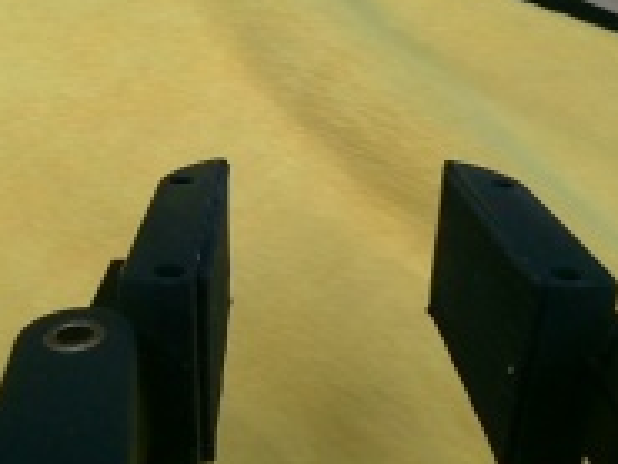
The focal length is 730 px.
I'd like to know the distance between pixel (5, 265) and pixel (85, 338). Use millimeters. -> approx 96 millimeters
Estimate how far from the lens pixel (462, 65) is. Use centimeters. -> It's roughly 20.9 centimeters from the lens.
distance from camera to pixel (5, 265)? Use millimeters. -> Maybe 155 millimeters.
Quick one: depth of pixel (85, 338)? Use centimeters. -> Close to 7.0 centimeters.
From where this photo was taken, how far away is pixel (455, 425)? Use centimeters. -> Looks like 14.9 centimeters.
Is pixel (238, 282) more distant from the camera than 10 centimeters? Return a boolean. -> true
